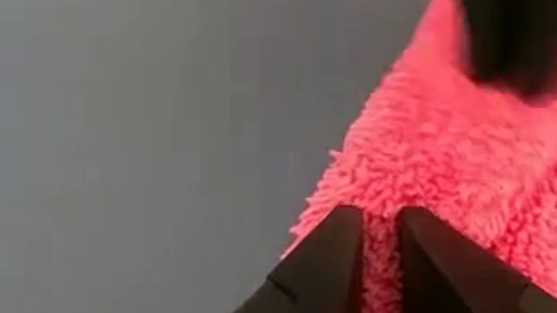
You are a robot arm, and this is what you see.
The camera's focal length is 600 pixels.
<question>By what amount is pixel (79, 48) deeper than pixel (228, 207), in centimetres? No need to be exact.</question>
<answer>3</answer>
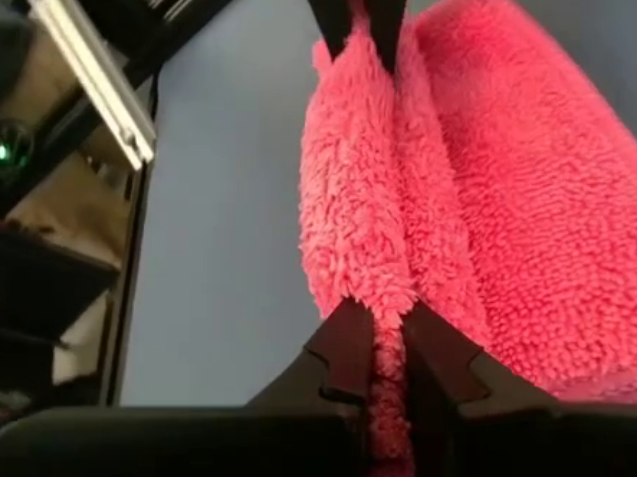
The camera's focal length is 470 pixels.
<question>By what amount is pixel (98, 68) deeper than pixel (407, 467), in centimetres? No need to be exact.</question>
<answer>22</answer>
